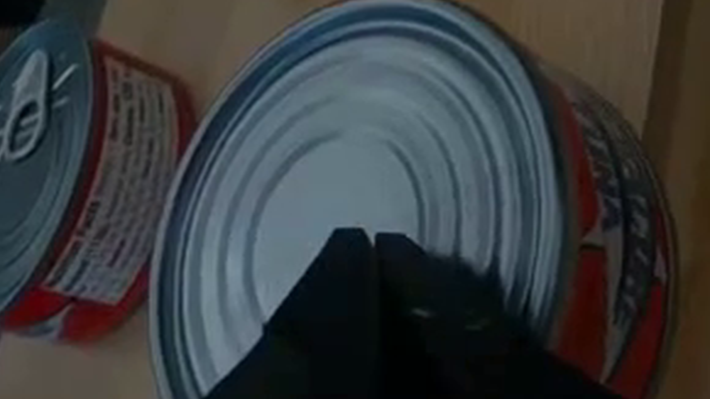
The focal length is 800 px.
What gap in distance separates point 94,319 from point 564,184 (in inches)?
5.47

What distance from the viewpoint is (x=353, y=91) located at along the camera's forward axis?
12.3cm

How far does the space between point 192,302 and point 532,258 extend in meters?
0.060

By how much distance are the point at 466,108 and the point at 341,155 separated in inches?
0.83

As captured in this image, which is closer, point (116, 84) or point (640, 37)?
point (640, 37)

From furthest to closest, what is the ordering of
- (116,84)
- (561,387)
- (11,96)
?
1. (11,96)
2. (116,84)
3. (561,387)

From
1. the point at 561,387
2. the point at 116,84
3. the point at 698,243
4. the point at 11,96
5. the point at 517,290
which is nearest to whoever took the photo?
the point at 561,387

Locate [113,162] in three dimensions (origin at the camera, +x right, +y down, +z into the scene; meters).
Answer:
(-0.058, -0.009, 0.188)

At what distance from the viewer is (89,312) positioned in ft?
0.647

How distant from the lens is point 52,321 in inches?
7.75

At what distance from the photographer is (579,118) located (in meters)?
0.111

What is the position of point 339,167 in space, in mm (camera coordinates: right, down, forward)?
(-3, -5, 121)

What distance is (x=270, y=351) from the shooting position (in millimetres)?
72

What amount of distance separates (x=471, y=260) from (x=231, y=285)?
4.2 cm

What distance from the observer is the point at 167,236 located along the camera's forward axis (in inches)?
5.51

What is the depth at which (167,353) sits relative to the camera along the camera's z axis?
135mm

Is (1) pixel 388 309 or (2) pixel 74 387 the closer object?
(1) pixel 388 309

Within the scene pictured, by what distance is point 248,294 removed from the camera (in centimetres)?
12.6

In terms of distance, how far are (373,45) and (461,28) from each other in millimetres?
15

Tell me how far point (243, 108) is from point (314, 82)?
0.048ft

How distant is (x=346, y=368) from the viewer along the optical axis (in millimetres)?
69

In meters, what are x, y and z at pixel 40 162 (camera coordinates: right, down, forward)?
(-0.080, -0.009, 0.197)

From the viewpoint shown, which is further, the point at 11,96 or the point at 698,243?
the point at 698,243
